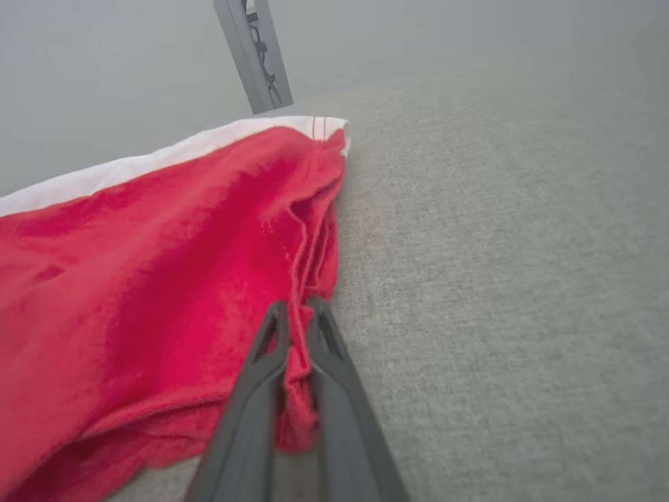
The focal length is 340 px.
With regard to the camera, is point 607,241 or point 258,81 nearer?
point 607,241

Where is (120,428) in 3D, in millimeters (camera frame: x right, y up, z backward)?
(-59, -49, -85)

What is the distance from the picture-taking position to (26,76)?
1.578ft

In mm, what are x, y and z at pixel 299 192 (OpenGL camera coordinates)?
(-14, 23, -136)

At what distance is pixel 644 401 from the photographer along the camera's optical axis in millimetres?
82

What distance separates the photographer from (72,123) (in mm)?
536

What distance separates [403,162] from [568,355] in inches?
4.15

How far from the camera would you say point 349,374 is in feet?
0.238

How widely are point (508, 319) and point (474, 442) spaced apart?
1.43 inches

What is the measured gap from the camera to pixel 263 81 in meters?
0.542

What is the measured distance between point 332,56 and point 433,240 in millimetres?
494

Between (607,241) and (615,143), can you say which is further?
(615,143)

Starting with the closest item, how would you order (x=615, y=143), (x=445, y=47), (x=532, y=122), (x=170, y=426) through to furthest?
(x=170, y=426), (x=615, y=143), (x=532, y=122), (x=445, y=47)

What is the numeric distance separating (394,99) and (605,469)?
0.214 m

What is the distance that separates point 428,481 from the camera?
0.249 ft

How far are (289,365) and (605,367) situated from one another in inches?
3.05

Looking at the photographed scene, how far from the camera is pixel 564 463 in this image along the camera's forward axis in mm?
76

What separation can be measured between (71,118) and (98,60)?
0.116 meters

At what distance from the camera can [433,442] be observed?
81 mm

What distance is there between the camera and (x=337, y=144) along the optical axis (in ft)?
0.546

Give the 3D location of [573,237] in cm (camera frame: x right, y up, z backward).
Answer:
(7.6, 0.4, -11.9)

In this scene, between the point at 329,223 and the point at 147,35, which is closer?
the point at 329,223

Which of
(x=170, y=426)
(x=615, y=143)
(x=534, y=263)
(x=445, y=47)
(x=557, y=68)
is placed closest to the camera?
(x=170, y=426)
